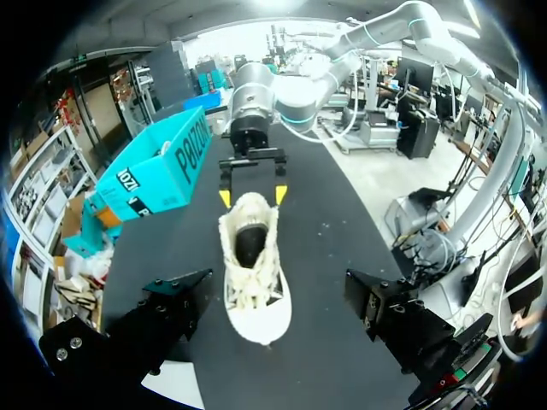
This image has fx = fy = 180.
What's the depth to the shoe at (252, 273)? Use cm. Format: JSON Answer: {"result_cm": 21.0}
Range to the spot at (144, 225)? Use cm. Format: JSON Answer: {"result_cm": 39.8}
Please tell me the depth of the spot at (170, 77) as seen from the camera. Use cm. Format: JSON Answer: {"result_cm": 107.0}
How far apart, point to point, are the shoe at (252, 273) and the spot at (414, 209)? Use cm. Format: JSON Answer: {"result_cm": 104.8}
